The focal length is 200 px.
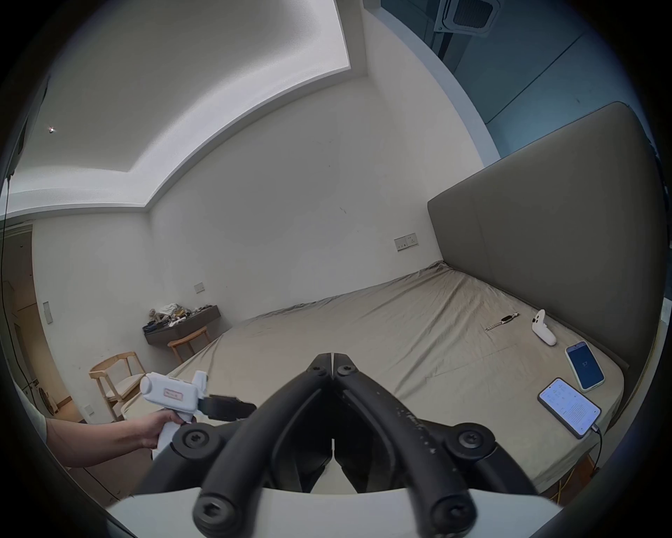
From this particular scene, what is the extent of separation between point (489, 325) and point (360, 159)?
1.446 metres

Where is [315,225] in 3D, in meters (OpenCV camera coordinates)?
(-0.172, -0.357, 1.588)

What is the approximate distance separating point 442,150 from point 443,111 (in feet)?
0.817

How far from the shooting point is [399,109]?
1.124 m

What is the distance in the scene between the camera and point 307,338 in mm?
984

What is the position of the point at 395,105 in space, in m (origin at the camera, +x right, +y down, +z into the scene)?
(0.453, -1.252, 1.131)

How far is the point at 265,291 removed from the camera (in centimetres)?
177.1

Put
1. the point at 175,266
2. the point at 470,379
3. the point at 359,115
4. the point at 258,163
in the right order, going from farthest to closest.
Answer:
the point at 175,266
the point at 258,163
the point at 359,115
the point at 470,379

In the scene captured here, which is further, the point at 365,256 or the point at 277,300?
the point at 277,300

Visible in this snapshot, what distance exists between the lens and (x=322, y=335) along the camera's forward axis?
0.969 m

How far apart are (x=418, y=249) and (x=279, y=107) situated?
1829mm

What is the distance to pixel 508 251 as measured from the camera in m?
0.534

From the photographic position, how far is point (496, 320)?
1.686 feet

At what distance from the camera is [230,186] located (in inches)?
65.50

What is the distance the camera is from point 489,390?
0.991 ft

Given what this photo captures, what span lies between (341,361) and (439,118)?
1137 millimetres

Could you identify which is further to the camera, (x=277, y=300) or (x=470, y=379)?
(x=277, y=300)

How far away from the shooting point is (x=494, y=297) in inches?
25.60

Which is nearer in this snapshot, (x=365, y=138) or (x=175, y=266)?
(x=365, y=138)

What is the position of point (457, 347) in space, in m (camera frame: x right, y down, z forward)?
(0.366, 0.236, 0.497)

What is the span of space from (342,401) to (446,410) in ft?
1.365

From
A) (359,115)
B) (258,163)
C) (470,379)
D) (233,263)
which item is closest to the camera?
(470,379)

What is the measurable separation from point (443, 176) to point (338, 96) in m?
1.229
